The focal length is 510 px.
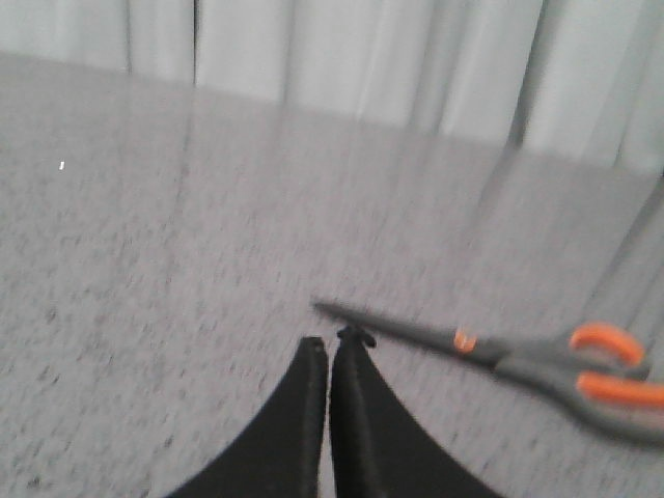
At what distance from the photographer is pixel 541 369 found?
253mm

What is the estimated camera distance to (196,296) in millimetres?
259

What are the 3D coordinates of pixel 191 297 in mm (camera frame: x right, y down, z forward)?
(-71, 35, 258)

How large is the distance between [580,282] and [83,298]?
0.319m

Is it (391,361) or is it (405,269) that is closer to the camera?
(391,361)

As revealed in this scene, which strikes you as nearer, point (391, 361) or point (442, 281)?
point (391, 361)

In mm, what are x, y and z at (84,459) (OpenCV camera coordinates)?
(-81, 76, 169)

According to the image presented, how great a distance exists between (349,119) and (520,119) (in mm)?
224

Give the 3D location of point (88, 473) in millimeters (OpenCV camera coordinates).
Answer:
(-78, 79, 165)

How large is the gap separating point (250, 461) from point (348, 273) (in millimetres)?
243

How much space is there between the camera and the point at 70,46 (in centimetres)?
56.8

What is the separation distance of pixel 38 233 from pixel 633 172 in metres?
0.682

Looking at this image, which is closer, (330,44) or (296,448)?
(296,448)

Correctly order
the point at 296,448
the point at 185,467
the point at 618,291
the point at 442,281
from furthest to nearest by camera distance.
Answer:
1. the point at 618,291
2. the point at 442,281
3. the point at 185,467
4. the point at 296,448

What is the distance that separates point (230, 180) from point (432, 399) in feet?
0.794

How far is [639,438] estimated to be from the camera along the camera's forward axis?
9.09 inches

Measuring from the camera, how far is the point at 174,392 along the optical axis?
201 millimetres

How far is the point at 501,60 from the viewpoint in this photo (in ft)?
2.008

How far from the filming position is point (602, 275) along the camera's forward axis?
38.5 cm

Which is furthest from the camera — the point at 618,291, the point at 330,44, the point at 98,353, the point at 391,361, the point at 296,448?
the point at 330,44

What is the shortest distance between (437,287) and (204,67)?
40.7 cm

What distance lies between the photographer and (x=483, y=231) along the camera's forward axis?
1.344 feet

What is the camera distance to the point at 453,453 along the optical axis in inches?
8.05
